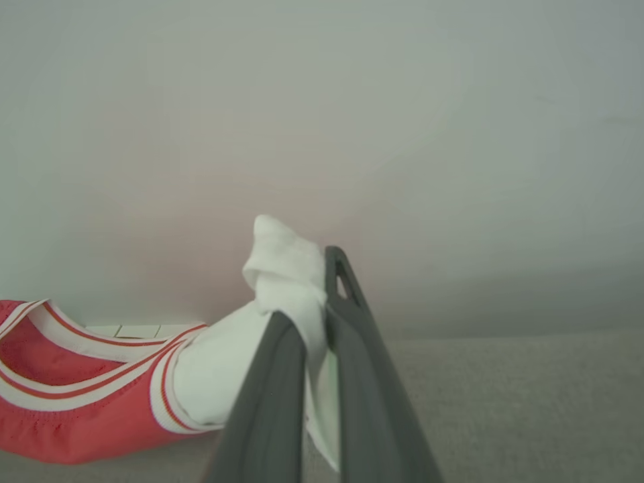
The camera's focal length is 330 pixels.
Which is at less depth: point 468,187 or point 263,65?
Answer:
Point 263,65
Hey, which is nearer the camera, point 376,94 or point 518,224?
Answer:
Point 376,94
How far off is point 371,41 from whoever took this picture?
Answer:
23.0 centimeters
Quick one: depth of point 157,296?
Answer:
44.4 centimeters
Depth estimate for point 14,80, please.
Answer:
27.1 centimeters
Using depth, how far is point 14,80 from point 468,187?
Answer:
41.7 centimeters
